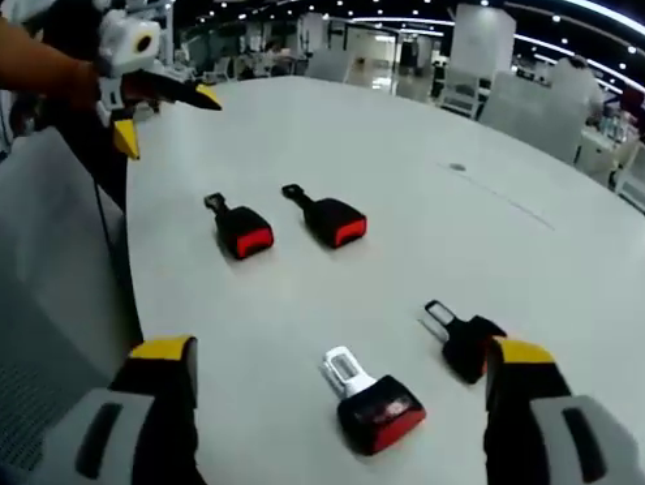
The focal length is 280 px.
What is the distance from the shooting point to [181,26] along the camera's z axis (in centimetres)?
404.7

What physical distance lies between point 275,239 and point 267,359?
15.4 centimetres

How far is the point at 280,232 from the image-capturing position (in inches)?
13.23

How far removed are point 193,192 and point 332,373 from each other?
1.135 ft

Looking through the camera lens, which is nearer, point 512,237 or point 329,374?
point 329,374

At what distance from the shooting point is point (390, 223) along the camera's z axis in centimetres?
36.3

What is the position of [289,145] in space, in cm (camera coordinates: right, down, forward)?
(-7.2, -21.0, 57.0)

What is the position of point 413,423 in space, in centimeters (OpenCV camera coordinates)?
(6.1, 12.5, 15.2)

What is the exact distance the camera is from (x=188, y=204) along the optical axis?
37.6cm

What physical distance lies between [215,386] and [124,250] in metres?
0.249

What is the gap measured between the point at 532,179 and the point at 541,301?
1.465 ft

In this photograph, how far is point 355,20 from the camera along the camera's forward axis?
16.253 feet

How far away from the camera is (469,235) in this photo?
1.158ft

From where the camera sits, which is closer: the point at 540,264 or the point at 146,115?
the point at 540,264

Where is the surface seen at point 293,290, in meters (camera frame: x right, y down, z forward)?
(-0.028, 0.047, 0.269)

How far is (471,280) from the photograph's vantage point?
286 mm

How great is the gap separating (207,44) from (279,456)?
21.802 feet

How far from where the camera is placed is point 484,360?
0.178m

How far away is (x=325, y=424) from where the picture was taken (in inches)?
6.68

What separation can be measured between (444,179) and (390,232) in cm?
22.7

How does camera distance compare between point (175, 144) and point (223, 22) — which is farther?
point (223, 22)

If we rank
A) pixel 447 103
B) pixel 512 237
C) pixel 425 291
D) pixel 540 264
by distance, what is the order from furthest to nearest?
pixel 447 103
pixel 512 237
pixel 540 264
pixel 425 291

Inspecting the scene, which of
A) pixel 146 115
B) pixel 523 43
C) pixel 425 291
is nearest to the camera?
pixel 425 291
